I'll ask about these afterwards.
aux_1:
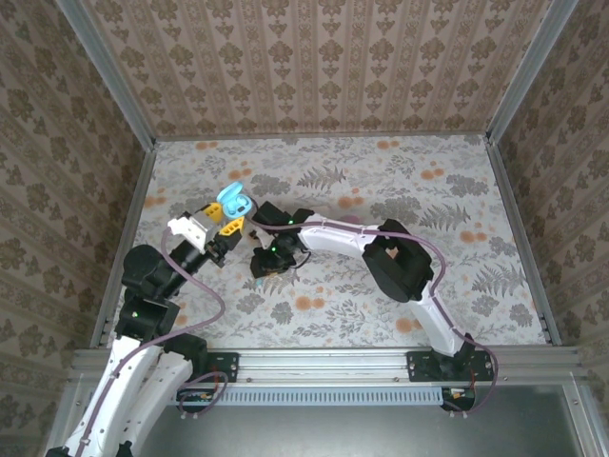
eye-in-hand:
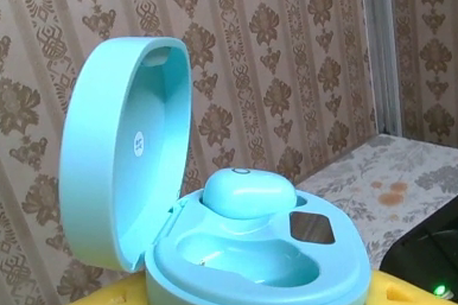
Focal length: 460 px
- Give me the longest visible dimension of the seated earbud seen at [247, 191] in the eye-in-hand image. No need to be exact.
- Somewhere around 20mm.
